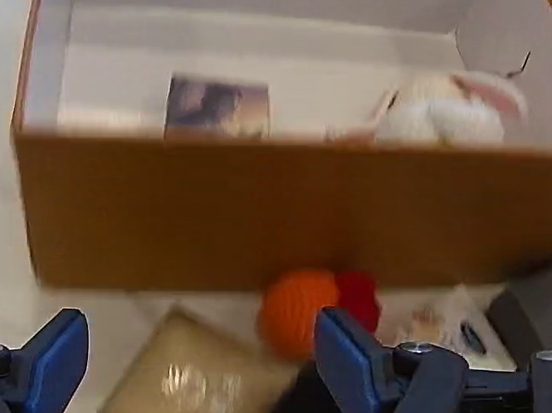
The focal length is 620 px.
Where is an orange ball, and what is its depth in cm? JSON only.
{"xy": [297, 313], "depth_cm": 25.8}
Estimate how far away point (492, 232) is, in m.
0.27
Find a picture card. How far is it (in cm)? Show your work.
Location: (217, 107)
Opposite edges: (167, 106), (269, 106)
Size in pixels = 269 - 167 = 102 px
Actual size ≈ 5.6 cm
Depth = focal length * actual size / size in pixels = 620 * 5.6 / 102 = 34.0 cm
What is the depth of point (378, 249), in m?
0.27
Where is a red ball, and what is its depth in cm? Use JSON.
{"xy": [359, 291], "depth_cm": 26.1}
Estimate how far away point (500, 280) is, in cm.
31.9
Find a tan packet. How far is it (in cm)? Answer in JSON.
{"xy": [193, 404], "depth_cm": 22.3}
